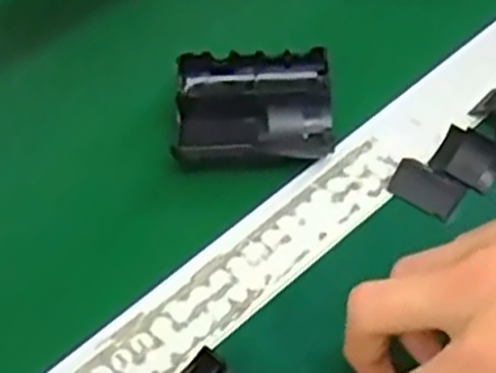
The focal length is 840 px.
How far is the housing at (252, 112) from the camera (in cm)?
42.6
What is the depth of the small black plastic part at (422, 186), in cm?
40.5
